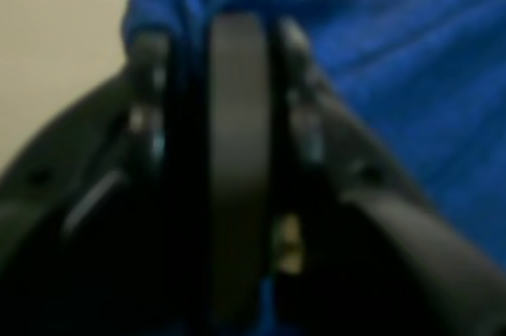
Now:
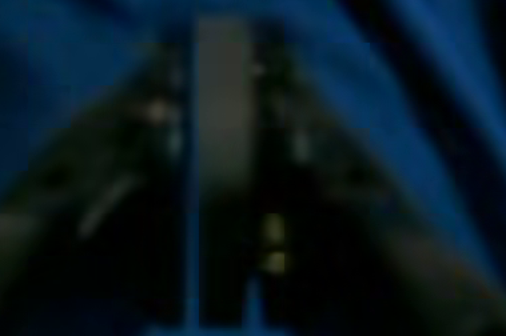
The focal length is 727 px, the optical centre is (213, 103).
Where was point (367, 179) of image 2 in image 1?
on the gripper
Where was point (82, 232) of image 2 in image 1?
on the gripper
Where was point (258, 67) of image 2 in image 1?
on the gripper
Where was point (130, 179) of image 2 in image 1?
on the gripper
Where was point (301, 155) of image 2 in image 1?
on the gripper
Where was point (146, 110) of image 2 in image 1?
on the gripper
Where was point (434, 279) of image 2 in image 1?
on the gripper
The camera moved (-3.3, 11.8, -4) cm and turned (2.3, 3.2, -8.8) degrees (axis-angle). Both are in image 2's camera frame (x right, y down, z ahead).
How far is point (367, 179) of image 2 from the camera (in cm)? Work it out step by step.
Match in image 1: it moves with the camera, so can't triangulate
Depth by eye ~ 8.5 cm
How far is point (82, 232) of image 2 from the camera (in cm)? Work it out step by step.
Match in image 1: it moves with the camera, so can't triangulate
Depth by eye ~ 7.9 cm
